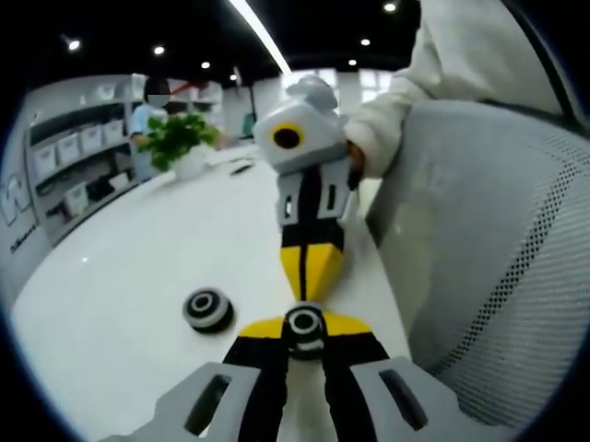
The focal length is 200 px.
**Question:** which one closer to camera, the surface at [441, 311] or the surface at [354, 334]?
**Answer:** The surface at [354, 334].

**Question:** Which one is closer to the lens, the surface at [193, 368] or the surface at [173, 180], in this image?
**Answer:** The surface at [193, 368].

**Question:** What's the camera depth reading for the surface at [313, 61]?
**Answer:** 3536 millimetres.

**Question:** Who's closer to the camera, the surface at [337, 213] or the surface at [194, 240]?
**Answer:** The surface at [337, 213].

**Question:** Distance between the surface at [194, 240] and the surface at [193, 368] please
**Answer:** 200 millimetres.

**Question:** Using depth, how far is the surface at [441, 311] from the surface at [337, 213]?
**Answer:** 121 millimetres.

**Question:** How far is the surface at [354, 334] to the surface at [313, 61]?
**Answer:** 5342 millimetres.

